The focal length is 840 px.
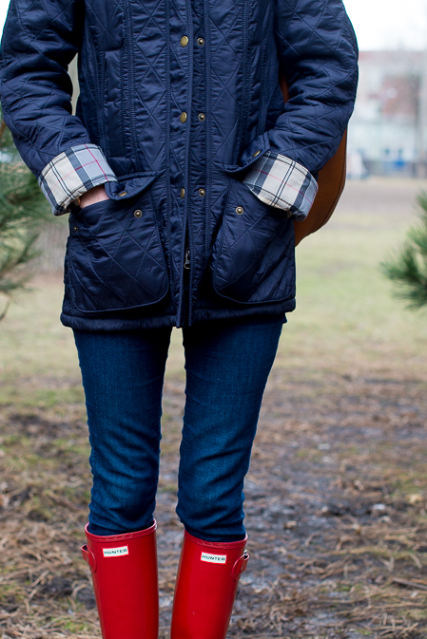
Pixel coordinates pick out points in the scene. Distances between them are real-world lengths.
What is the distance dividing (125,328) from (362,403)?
3.10 metres

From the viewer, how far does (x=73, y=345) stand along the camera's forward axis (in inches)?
235

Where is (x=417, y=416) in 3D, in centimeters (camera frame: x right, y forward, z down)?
(99, 417, 48)

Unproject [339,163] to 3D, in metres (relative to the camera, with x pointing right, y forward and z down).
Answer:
(0.25, 1.70, -0.31)

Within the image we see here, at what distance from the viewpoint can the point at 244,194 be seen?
1487mm

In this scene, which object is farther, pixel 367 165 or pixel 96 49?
pixel 367 165

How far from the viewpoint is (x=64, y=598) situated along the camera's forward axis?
227 cm

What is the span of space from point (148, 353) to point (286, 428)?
246 centimetres

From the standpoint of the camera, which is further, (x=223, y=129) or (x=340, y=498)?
(x=340, y=498)

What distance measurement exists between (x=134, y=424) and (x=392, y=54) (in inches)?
2269

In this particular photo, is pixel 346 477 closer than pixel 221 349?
No

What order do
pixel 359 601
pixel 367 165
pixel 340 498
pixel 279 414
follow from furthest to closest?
pixel 367 165, pixel 279 414, pixel 340 498, pixel 359 601

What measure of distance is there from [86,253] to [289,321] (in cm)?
542

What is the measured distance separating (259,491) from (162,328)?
1752 millimetres

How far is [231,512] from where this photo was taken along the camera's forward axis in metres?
1.60

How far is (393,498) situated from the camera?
3.04 metres

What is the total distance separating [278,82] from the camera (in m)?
1.61

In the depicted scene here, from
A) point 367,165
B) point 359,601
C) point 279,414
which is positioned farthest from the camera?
point 367,165

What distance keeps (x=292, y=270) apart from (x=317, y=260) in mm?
9246

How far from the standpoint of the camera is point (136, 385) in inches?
60.9

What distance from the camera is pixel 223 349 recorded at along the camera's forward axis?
1.56 m

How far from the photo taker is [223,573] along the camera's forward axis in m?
1.60

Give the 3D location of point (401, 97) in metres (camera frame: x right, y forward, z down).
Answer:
(11.80, 54.07, -13.96)
